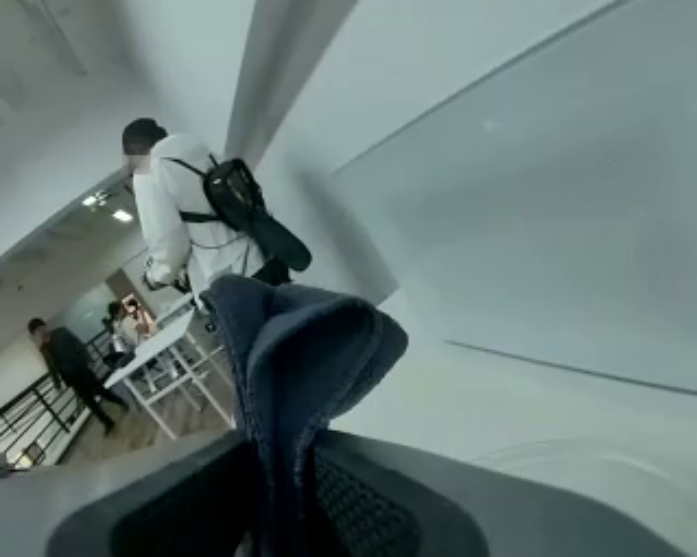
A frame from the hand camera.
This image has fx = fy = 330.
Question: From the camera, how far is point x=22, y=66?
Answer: 1598 millimetres

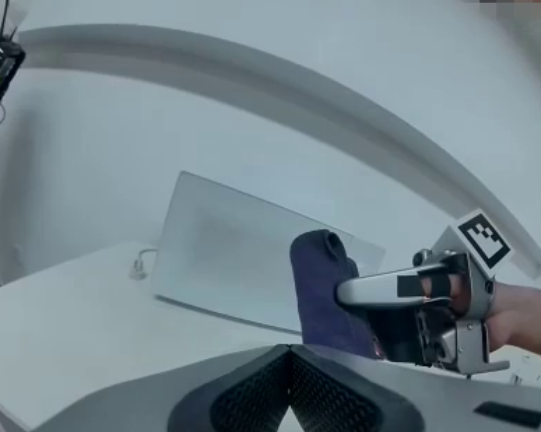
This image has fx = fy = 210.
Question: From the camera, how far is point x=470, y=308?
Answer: 129 millimetres

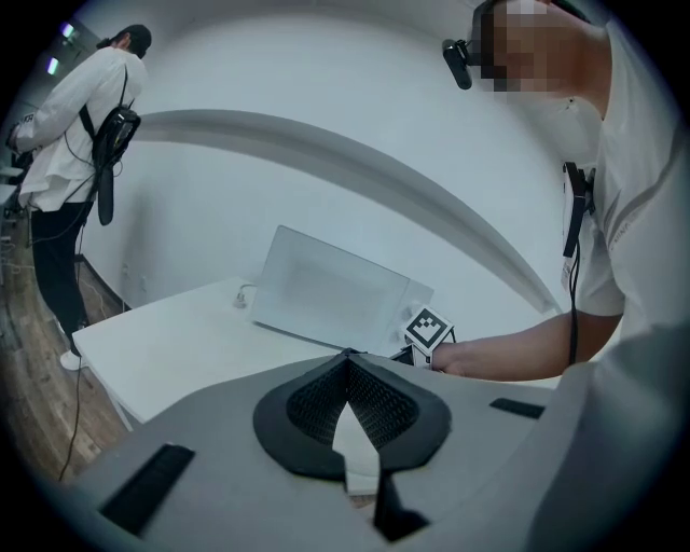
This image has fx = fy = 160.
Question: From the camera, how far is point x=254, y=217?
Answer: 734 millimetres

